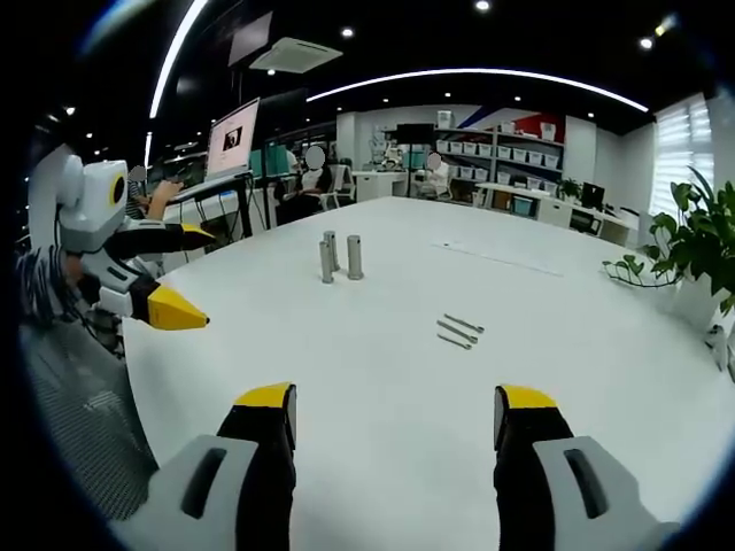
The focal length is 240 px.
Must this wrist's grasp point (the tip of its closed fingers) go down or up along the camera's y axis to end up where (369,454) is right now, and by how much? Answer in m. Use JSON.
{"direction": "down", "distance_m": 0.058}

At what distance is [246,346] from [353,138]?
6.28 m

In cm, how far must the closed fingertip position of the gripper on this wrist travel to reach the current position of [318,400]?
8.5

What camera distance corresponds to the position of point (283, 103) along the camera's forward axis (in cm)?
139.3

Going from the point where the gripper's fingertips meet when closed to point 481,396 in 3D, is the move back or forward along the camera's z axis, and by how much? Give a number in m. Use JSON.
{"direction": "forward", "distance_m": 0.053}

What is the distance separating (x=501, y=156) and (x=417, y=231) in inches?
187.75

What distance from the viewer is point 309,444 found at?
140mm

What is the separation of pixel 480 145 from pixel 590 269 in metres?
4.94

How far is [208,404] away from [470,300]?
331 millimetres

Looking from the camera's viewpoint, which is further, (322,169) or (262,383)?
(322,169)

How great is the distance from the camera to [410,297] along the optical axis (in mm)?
324

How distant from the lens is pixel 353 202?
3665 mm

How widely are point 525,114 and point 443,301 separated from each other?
18.633ft

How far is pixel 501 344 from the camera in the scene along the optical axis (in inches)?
9.27

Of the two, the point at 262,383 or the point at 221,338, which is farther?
the point at 221,338

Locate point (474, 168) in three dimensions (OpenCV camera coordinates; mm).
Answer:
(1949, -2368, 4477)

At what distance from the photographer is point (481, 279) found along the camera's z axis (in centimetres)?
37.4

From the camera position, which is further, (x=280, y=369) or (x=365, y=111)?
(x=365, y=111)

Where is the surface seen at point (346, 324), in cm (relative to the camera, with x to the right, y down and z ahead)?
(-4.1, 5.0, 27.0)

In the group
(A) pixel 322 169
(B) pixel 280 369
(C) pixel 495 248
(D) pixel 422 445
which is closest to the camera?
(D) pixel 422 445

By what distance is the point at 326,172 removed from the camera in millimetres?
2463

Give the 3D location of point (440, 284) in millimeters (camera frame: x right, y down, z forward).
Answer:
(87, 5, 358)

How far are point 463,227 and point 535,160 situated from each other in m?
4.63

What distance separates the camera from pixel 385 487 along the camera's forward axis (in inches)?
4.47

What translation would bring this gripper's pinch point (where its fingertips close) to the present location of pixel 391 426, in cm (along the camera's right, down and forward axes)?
(0.3, 4.7, 3.3)

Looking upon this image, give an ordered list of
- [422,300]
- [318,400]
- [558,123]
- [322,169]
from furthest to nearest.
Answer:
[558,123], [322,169], [422,300], [318,400]

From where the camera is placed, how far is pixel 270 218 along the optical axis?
200.1 centimetres
